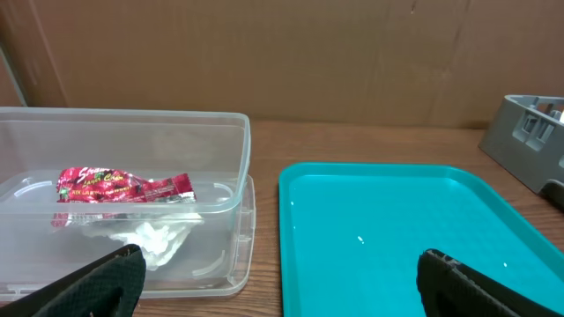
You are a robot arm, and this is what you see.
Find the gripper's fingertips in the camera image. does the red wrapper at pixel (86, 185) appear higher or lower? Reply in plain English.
The red wrapper at pixel (86, 185) is higher in the camera image.
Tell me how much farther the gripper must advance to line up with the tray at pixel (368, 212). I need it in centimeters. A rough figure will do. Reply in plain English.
Along the tool axis, the tray at pixel (368, 212) sits beyond the tool tip by 23 centimeters.
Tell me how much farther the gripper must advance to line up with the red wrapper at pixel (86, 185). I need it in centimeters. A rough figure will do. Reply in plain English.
Along the tool axis, the red wrapper at pixel (86, 185) sits beyond the tool tip by 16 centimeters.
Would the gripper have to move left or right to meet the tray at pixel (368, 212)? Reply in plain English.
With the gripper as reference, the tray at pixel (368, 212) sits to the right.
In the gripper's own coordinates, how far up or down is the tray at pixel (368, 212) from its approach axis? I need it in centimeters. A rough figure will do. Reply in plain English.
In the end effector's frame, the vertical correction needed to align with the tray at pixel (368, 212) is 15 centimeters down.
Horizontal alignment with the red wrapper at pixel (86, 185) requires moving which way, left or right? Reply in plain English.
For alignment with the red wrapper at pixel (86, 185), the direction of travel is left.
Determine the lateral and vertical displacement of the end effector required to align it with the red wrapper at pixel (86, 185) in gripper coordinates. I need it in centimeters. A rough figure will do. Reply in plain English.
To line the gripper up with the red wrapper at pixel (86, 185) in its own frame, it should move 19 centimeters to the left and 7 centimeters down.
